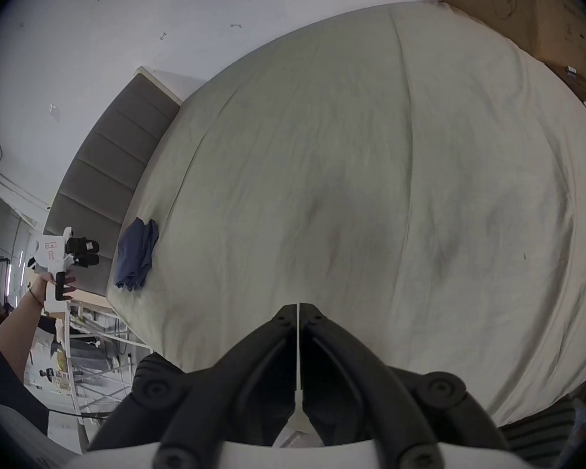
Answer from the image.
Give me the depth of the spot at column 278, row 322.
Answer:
91 millimeters
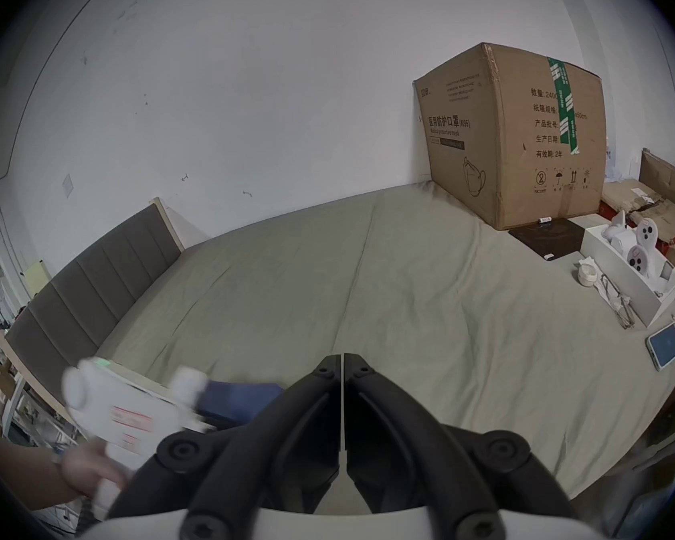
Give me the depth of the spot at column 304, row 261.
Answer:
643 millimeters
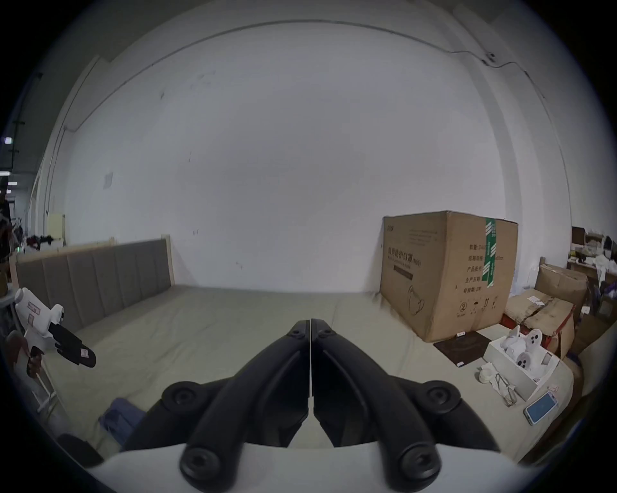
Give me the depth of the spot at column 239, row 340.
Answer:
583 millimeters
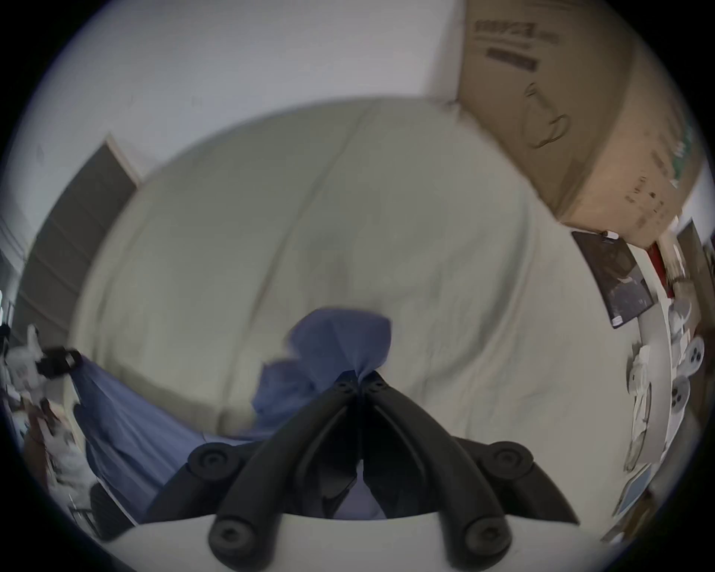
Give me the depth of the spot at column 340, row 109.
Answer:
477 millimeters
